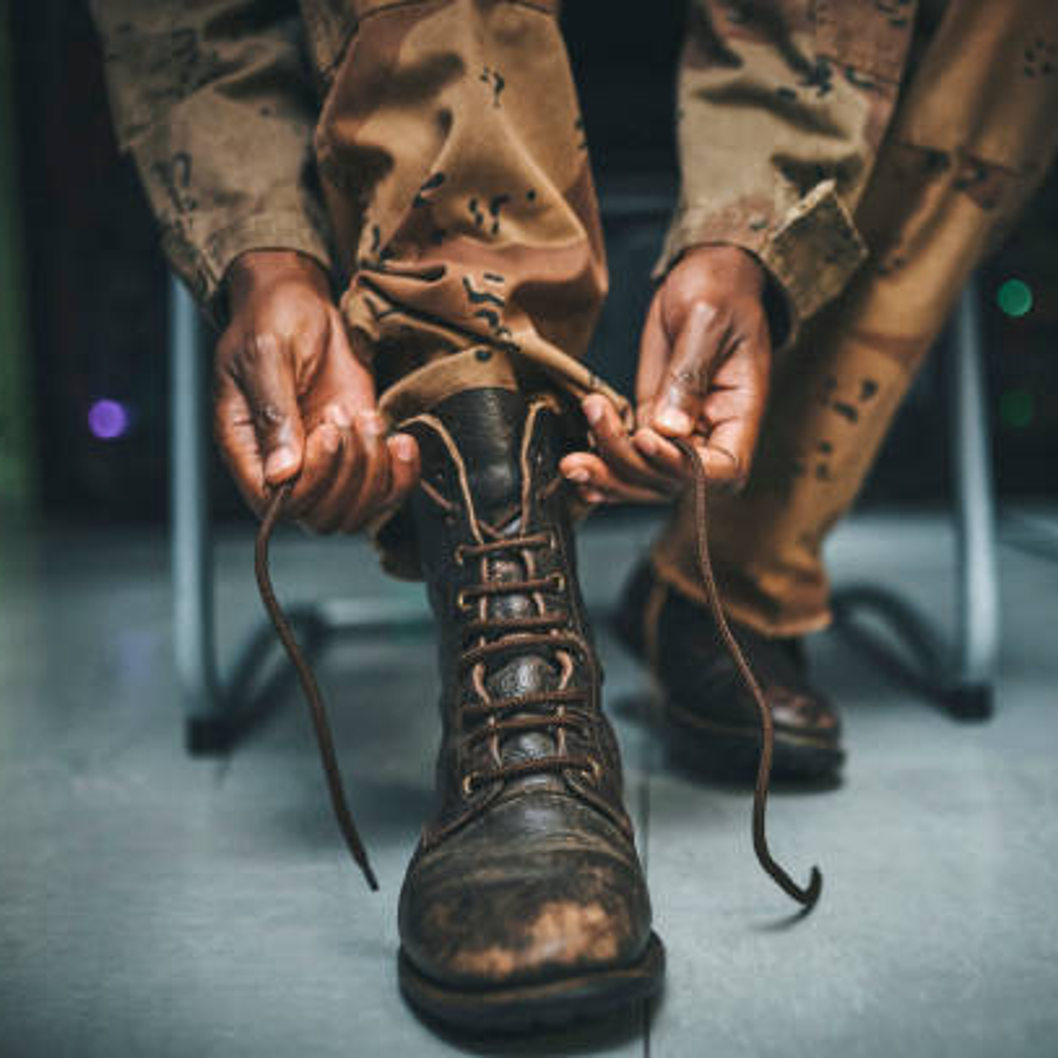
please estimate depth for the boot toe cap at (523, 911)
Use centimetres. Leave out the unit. 49.7
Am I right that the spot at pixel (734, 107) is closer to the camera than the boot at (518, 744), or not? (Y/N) N
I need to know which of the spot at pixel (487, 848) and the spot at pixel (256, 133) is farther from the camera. spot at pixel (256, 133)
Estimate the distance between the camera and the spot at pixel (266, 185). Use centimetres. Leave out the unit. 66.6
